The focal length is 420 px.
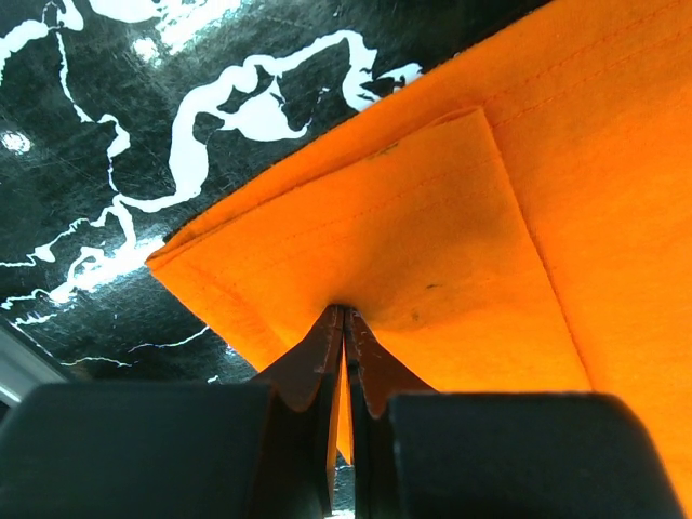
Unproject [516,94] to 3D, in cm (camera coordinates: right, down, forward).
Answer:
(4.1, -4.1, 10.2)

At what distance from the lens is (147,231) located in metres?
0.138

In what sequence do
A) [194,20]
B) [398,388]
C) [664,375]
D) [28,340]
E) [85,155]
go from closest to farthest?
[398,388]
[194,20]
[85,155]
[664,375]
[28,340]

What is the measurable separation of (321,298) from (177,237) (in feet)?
0.168

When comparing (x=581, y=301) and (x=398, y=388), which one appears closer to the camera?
(x=398, y=388)

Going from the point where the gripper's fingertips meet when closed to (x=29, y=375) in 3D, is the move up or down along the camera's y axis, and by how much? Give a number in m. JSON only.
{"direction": "down", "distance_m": 0.031}

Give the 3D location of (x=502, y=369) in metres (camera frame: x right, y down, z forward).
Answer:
(0.058, 0.040, 0.157)

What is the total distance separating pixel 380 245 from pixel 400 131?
0.035m

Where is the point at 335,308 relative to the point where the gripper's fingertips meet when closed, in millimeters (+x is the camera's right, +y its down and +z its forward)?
(-2, -4, -10)

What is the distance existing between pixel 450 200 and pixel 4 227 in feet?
0.485

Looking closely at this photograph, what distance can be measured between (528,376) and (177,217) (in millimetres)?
137

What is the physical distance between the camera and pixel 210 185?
126mm

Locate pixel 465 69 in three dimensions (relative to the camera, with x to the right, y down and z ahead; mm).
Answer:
(28, -46, 100)

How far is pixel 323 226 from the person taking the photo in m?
0.127

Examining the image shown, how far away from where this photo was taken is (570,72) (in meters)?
0.098

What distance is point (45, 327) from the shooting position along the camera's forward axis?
0.557ft

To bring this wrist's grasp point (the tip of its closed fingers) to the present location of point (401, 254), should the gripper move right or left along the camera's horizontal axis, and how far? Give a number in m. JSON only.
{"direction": "right", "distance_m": 0.019}

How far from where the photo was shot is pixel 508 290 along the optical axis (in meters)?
0.134

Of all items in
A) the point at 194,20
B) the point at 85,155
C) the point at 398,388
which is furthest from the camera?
the point at 85,155

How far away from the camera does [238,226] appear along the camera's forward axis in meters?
0.130

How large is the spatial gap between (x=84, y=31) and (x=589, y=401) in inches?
5.13

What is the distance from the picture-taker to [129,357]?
0.176m

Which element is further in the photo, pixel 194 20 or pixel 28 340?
pixel 28 340

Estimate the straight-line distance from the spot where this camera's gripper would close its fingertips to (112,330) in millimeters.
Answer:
94

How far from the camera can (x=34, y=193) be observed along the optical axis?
13.3 cm

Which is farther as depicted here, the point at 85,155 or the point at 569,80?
the point at 85,155

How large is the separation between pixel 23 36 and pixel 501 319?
159 millimetres
